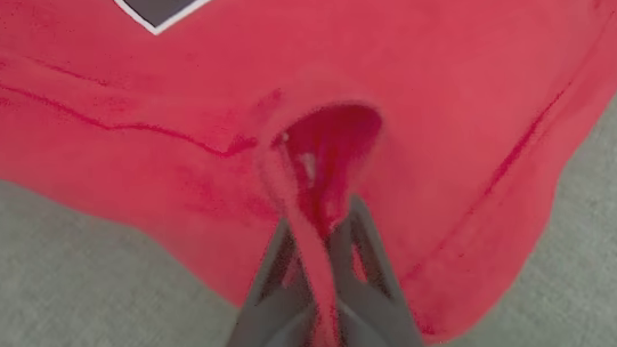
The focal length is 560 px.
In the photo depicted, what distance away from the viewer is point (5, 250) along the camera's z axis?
174 millimetres

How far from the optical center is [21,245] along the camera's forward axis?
17.5 cm

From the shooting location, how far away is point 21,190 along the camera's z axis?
0.18 metres

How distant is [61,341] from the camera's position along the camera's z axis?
0.548ft

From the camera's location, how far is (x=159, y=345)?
0.555 feet
